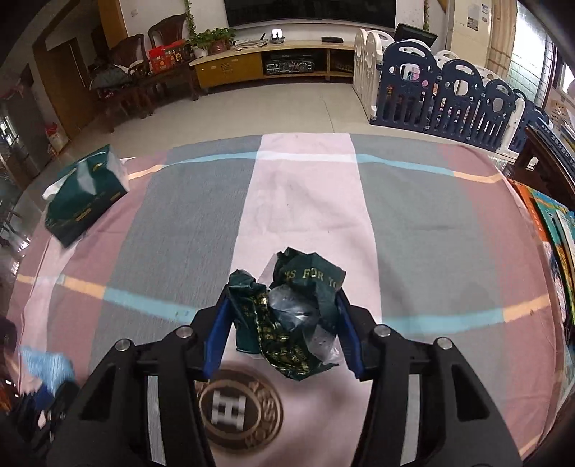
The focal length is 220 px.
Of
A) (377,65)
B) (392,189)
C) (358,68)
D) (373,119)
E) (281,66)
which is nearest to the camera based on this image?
(392,189)

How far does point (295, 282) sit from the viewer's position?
0.335 ft

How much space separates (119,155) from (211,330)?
1.99 m

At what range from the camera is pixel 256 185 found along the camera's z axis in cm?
24.8

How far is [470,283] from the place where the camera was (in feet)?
0.51

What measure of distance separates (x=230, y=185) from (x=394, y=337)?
0.23m

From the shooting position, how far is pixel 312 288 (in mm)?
99

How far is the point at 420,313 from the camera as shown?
151 mm

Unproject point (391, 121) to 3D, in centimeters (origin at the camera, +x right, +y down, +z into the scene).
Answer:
(66.4, -69.8, 113.7)

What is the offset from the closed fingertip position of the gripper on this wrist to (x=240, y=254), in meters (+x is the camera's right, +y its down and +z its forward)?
(-0.041, -0.017, 0.070)

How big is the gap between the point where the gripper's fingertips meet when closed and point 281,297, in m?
0.03

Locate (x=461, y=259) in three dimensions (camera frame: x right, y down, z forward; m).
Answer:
(0.181, 0.027, 0.172)

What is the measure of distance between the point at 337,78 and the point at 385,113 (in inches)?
36.80

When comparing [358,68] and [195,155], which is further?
[358,68]

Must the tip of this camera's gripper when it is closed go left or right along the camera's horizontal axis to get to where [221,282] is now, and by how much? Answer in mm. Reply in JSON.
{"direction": "left", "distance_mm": 56}

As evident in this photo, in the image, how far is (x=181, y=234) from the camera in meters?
0.22

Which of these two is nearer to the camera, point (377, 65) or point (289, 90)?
point (377, 65)

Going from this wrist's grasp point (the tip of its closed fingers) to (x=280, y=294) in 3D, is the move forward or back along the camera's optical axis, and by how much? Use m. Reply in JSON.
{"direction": "back", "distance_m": 0.027}

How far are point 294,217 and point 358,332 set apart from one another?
0.15m

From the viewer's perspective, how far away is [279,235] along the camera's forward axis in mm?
207

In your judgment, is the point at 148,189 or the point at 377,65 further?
the point at 377,65

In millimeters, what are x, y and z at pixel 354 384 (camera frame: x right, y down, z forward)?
(51, 111, 128)

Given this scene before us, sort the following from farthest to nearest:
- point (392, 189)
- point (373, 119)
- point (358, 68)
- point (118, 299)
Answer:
point (358, 68)
point (373, 119)
point (392, 189)
point (118, 299)

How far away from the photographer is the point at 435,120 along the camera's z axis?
103.8 centimetres

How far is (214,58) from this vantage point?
141.8cm

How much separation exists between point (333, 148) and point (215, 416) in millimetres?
322

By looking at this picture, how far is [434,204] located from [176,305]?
29.1 cm
